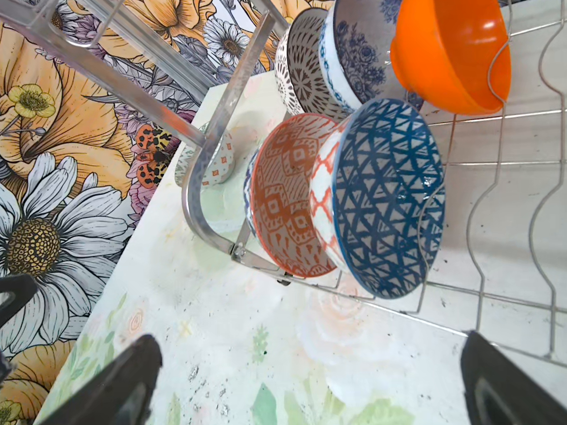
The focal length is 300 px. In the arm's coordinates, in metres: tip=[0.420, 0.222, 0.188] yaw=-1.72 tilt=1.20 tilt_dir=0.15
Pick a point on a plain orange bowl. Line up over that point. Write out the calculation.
Plain orange bowl: pixel (455, 32)
Where the gripper would land: (457, 385)
Error right in the image ≈ 0.080 m
Error up in the image ≈ 0.213 m
Image right, in the arm's axes = (cos(yaw), sin(yaw)) = (cos(-1.72), sin(-1.72)) = (-0.149, -0.989)
Image up, in the arm's axes = (-sin(yaw), cos(yaw)) = (0.989, -0.149)
Move = error right · image right + error up · image up = 0.080 · (-0.149, -0.989) + 0.213 · (0.989, -0.149) = (0.199, -0.111) m
Target = tip + move = (0.420, 0.222) + (0.199, -0.111) = (0.619, 0.111) m
Distance to move = √(0.199² + (-0.111)²) = 0.228 m
Lined up before moving (within 0.02 m)? 0.228 ≥ 0.02, so no
